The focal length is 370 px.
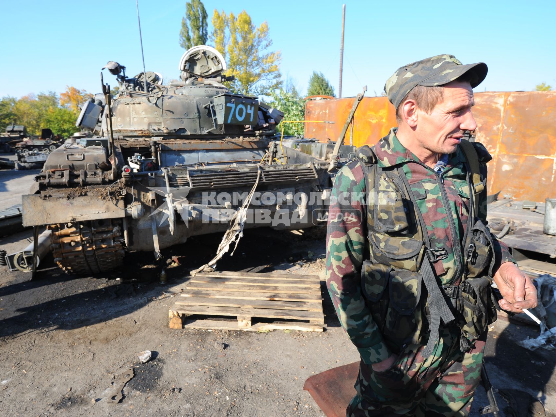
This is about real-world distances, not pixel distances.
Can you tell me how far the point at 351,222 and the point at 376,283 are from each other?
0.29 m

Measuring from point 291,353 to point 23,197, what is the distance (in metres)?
3.31

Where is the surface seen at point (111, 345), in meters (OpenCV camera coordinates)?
(-1.66, 1.37, 3.64)

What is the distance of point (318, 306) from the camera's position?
13.2 feet

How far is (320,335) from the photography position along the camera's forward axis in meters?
3.84

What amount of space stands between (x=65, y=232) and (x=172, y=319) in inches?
64.8

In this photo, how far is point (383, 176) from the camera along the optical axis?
160 cm

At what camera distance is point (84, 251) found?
4.40 metres

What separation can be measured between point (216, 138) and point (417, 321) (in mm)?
5383

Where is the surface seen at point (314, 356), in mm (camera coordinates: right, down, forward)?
(347, 1401, 3517)

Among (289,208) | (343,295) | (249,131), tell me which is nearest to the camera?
(343,295)

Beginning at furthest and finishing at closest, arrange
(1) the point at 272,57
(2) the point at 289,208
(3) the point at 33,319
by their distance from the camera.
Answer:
(1) the point at 272,57 > (2) the point at 289,208 > (3) the point at 33,319

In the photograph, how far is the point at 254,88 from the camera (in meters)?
30.3

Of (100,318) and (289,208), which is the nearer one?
(100,318)

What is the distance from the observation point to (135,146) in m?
5.60

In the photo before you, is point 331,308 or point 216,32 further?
point 216,32

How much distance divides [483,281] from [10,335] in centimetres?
439

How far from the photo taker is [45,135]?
23.5m

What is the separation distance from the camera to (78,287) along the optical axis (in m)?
4.93

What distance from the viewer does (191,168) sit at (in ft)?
15.6

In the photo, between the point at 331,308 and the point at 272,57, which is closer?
the point at 331,308

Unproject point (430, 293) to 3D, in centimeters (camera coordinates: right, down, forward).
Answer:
(64, 35, 156)

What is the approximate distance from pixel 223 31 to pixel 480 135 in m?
26.1
